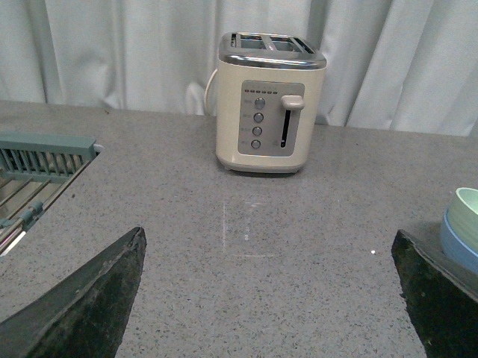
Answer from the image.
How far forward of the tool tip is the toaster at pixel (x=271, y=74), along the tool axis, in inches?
13.1 in
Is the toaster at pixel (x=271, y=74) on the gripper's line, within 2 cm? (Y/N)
N
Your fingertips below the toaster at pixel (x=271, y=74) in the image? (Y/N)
Y
